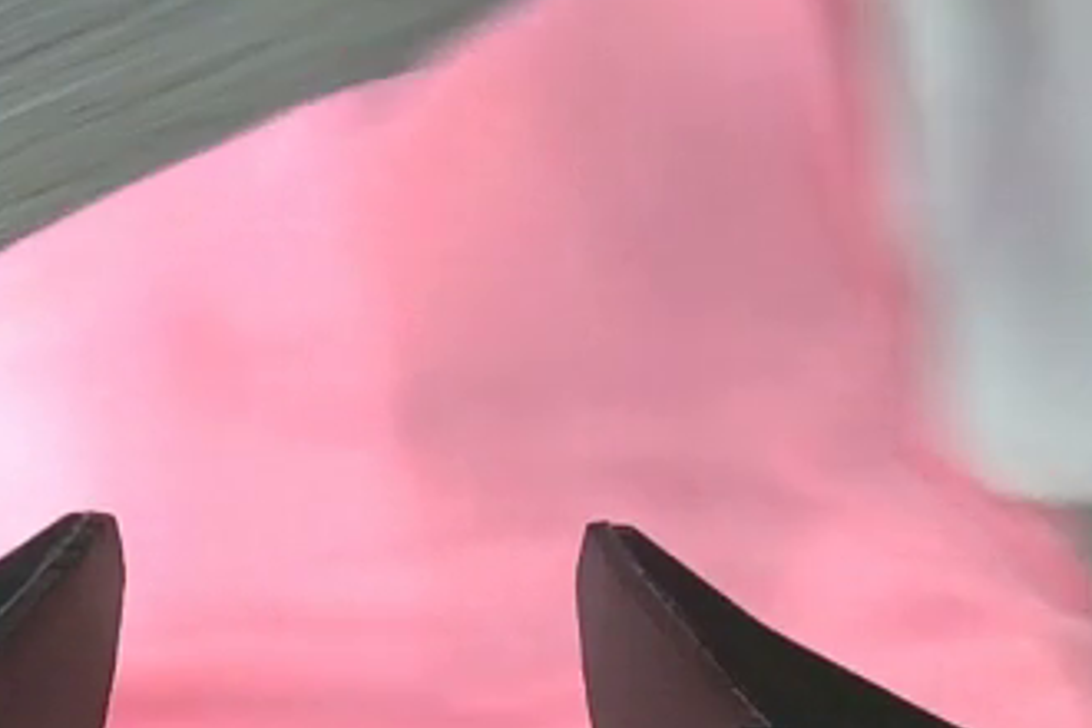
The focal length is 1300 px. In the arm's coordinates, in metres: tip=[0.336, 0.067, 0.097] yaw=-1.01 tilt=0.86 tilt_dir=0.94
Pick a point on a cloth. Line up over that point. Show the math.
Cloth: pixel (527, 289)
Where the gripper would land: (541, 459)
Error right in the image ≈ -0.003 m
Error up in the image ≈ 0.029 m
Image right, in the arm's axes = (cos(yaw), sin(yaw)) = (cos(-1.01), sin(-1.01)) = (0.532, -0.847)
Image up, in the arm's axes = (-sin(yaw), cos(yaw)) = (0.847, 0.532)
Move = error right · image right + error up · image up = -0.003 · (0.532, -0.847) + 0.029 · (0.847, 0.532) = (0.023, 0.018) m
Goal = tip + move = (0.336, 0.067) + (0.023, 0.018) = (0.359, 0.085) m
Length of the move = √(0.023² + 0.018²) = 0.029 m
Lined up to begin with (within 0.02 m)? 0.029 ≥ 0.02, so no
